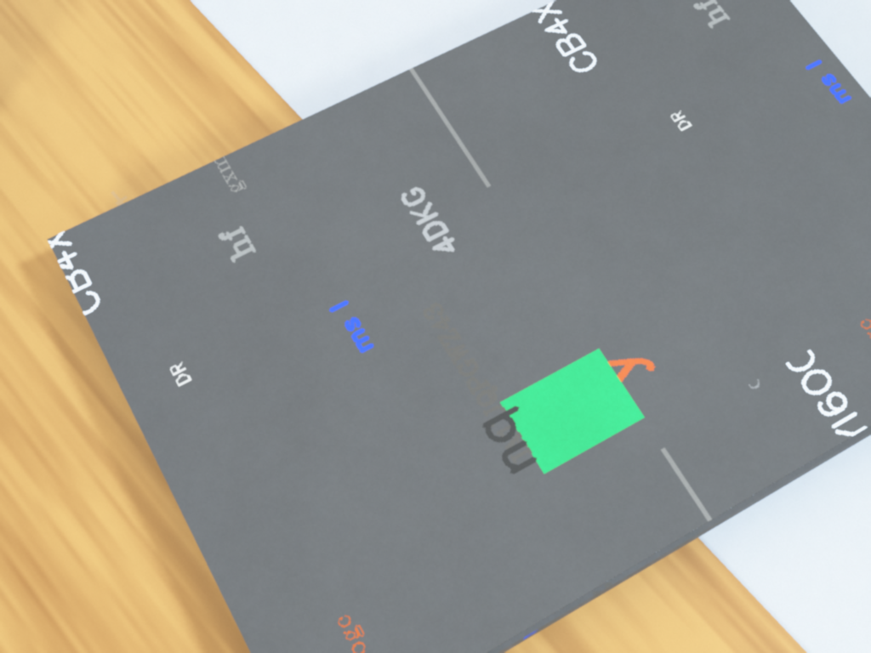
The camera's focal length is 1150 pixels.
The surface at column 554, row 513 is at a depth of 22.2 centimeters.
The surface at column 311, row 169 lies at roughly 25.0 centimeters from the camera.
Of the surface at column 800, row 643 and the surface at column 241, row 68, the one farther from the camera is the surface at column 241, row 68.
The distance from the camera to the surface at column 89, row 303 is 23.7 centimeters.
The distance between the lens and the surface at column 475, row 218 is 24.6 centimeters.
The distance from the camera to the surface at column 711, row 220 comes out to 24.6 centimeters.
